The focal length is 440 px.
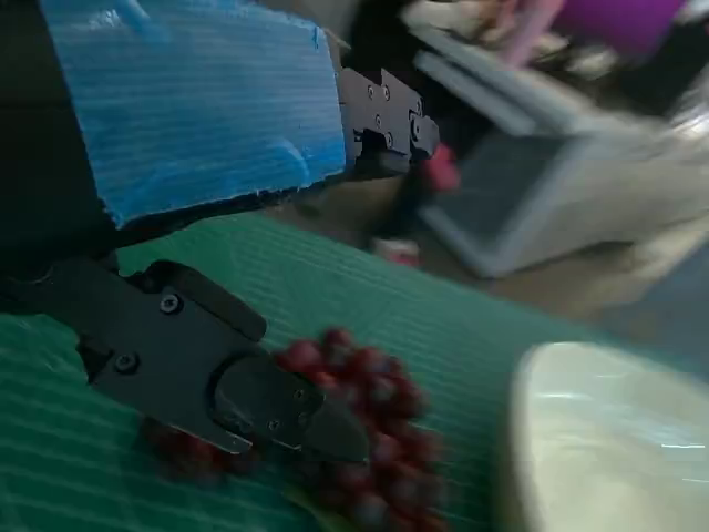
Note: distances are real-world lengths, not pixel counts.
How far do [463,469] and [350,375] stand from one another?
0.110 metres

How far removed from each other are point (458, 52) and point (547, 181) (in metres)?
0.528

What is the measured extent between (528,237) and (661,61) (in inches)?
33.35

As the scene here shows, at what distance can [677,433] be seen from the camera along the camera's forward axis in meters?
0.315

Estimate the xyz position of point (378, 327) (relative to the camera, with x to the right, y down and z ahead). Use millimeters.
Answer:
(19, 44, 329)

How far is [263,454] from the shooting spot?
0.219 m

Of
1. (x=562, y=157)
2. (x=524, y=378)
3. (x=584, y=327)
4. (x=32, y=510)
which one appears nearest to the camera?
(x=32, y=510)

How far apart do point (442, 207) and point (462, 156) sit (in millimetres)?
228

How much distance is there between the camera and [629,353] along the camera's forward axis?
432 millimetres

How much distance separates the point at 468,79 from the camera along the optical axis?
147.6cm

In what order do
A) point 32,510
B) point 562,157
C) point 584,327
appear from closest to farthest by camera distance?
point 32,510
point 584,327
point 562,157

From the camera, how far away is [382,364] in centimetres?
21.5

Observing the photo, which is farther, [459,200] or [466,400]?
[459,200]

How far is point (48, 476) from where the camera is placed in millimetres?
183

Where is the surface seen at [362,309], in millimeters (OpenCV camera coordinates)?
(8, 32, 339)

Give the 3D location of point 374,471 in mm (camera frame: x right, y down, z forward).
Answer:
(10, 91, 195)

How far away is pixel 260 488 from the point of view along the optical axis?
0.689 feet

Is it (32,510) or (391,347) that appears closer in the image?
(32,510)

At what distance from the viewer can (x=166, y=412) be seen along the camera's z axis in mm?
84

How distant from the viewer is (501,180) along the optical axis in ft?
5.216

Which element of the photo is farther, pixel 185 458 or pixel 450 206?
pixel 450 206

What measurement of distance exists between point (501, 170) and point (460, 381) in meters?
1.416
